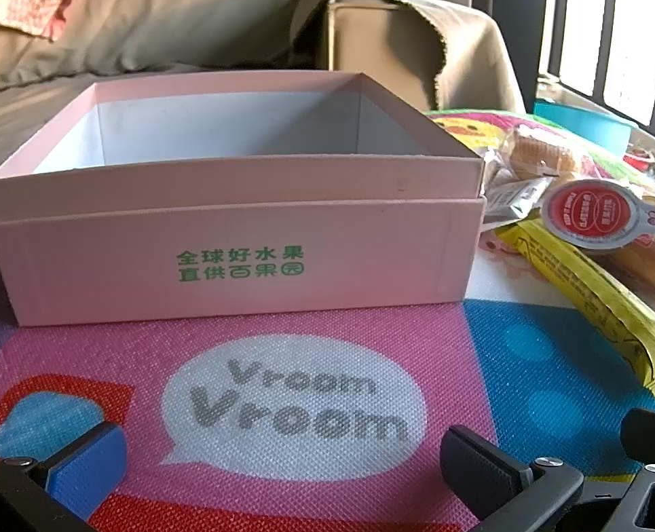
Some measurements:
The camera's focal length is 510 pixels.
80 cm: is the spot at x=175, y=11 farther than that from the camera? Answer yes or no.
Yes

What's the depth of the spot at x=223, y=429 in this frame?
About 15.2 cm

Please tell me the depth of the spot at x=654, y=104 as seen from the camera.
About 240.4 cm

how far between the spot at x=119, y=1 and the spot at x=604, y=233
About 127.2 cm

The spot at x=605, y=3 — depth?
About 264.2 cm

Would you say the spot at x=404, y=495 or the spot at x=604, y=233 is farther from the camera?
The spot at x=604, y=233

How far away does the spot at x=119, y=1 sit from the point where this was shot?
About 109.3 cm

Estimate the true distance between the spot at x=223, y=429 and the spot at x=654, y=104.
About 315.3 cm

